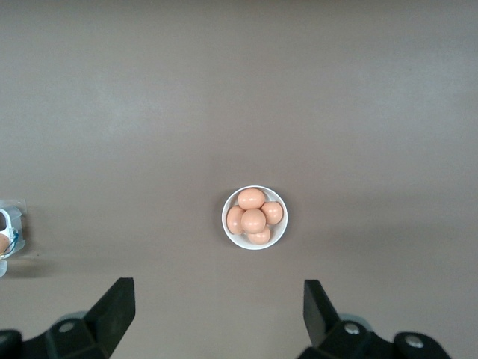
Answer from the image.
I'm about to grab the brown egg at <252, 221>. How wide is it? Measure in centimeters.
4.2 centimeters.
depth of the brown egg at <252, 221>
Measure in centimeters.
50.1 centimeters.
